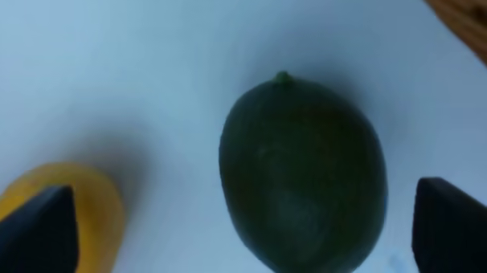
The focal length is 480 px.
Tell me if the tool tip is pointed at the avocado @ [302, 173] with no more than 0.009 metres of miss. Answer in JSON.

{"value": false}

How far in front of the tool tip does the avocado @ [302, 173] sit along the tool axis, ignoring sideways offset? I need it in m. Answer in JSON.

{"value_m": 0.027}

